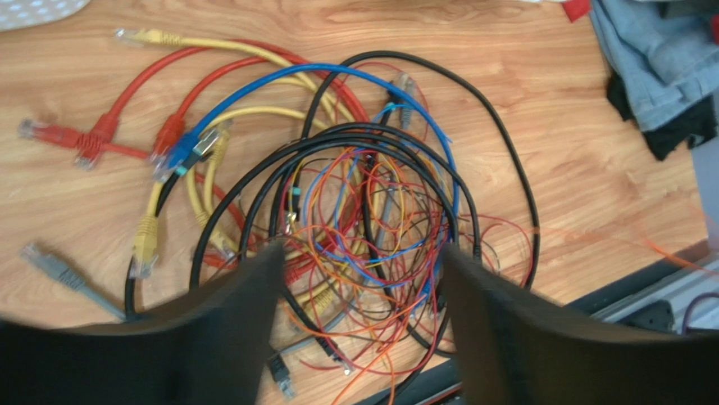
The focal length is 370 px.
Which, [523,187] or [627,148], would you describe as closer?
[523,187]

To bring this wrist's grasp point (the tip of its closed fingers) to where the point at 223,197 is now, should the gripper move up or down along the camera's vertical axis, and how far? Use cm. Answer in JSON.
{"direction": "up", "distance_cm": 2.6}

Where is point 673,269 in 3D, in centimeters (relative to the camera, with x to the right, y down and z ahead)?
(45.6, 9.4, 53.2)

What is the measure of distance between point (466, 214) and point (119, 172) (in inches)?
12.47

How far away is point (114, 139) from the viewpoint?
0.897 feet

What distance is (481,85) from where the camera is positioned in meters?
0.41

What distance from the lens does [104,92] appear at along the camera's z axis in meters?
0.27

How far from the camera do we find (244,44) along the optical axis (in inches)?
11.74

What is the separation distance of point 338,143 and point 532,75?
0.29m

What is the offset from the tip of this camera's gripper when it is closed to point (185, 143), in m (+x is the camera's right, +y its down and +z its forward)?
(-0.131, -0.064, 0.116)

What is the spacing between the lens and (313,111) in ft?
1.02

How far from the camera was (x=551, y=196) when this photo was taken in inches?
17.39

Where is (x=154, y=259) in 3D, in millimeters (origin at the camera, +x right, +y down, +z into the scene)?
(-146, 37, 251)

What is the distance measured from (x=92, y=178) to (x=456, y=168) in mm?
324

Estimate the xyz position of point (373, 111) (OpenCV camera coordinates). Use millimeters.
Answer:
(9, -92, 355)

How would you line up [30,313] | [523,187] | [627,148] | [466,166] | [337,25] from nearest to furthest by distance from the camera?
1. [30,313]
2. [337,25]
3. [466,166]
4. [523,187]
5. [627,148]

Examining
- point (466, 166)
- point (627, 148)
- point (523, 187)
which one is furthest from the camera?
point (627, 148)

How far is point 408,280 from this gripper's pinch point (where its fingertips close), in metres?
0.21

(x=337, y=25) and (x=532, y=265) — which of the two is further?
(x=532, y=265)

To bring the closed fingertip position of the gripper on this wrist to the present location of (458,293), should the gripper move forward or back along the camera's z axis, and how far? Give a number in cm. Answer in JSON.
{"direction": "back", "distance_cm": 3.2}

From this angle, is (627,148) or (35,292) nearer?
(35,292)

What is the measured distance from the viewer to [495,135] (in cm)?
41.5

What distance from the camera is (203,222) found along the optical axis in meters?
0.28

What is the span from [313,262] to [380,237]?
0.07 metres

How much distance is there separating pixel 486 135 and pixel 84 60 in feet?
1.23

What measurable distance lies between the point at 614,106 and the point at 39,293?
650mm

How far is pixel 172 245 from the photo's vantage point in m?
0.28
